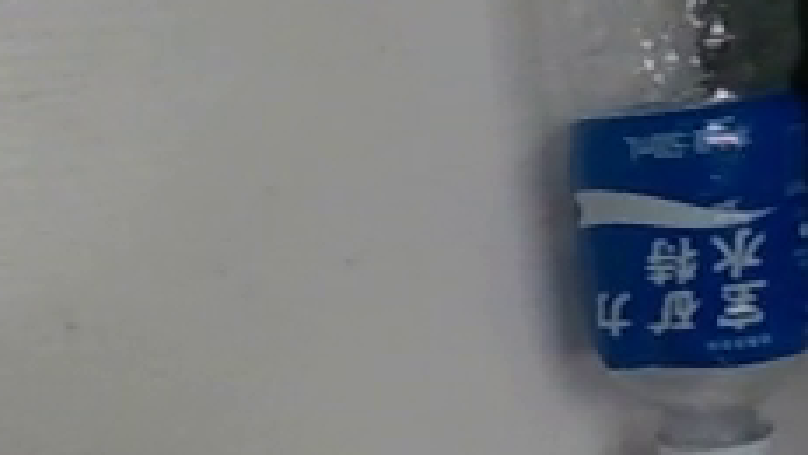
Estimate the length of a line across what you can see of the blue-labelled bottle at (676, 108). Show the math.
Physical span ~ 5.9 cm
Edges: (568, 117), (798, 100)
Span in pixels = sqrt((798 - 568)**2 + (117 - 100)**2) = 231 px
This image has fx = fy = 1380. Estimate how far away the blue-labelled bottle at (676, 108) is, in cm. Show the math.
Depth = focal length * physical span / span in pixels = 1380 * 5.9 / 231 = 35.2 cm
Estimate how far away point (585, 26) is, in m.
0.365
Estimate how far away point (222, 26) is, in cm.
34.1
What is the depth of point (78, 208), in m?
0.329
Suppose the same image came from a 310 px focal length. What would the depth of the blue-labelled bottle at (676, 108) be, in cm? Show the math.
Depth = focal length * physical span / span in pixels = 310 * 5.9 / 231 = 7.9 cm
